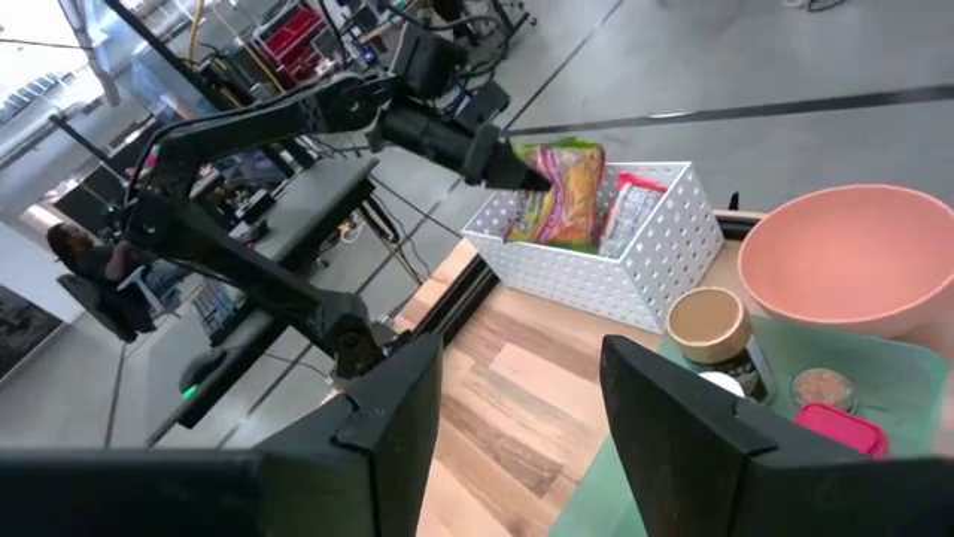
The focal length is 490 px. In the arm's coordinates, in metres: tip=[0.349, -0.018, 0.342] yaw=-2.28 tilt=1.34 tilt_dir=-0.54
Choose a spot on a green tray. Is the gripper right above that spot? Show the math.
Green tray: at (896, 372)
Spot straight below the gripper: below the image
Offset right in the image ≈ 0.131 m
Offset up in the image ≈ 0.158 m
Image right, in the arm's axes = (cos(yaw), sin(yaw)) = (cos(-2.28), sin(-2.28)) = (-0.651, -0.759)
Image up, in the arm's axes = (-sin(yaw), cos(yaw)) = (0.759, -0.651)
Move = offset right × image right + offset up × image up = 0.131 × (-0.651, -0.759) + 0.158 × (0.759, -0.651) = (0.035, -0.202) m
New position = tip + move = (0.349, -0.018) + (0.035, -0.202) = (0.384, -0.220) m
Length of the move = √(0.035² + (-0.202)²) = 0.205 m
Lined up (within 0.02 m)? 0.205 ≥ 0.02, so no
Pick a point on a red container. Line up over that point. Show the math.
Red container: at (853, 431)
Spot straight below the gripper: below the image
Offset right in the image ≈ 0.079 m
Offset up in the image ≈ 0.105 m
Image right, in the arm's axes = (cos(yaw), sin(yaw)) = (cos(-2.28), sin(-2.28)) = (-0.651, -0.759)
Image up, in the arm's axes = (-sin(yaw), cos(yaw)) = (0.759, -0.651)
Move = offset right × image right + offset up × image up = 0.079 × (-0.651, -0.759) + 0.105 × (0.759, -0.651) = (0.028, -0.128) m
New position = tip + move = (0.349, -0.018) + (0.028, -0.128) = (0.377, -0.146) m
Length of the move = √(0.028² + (-0.128)²) = 0.131 m
Lined up already (within 0.02 m)? 0.131 ≥ 0.02, so no
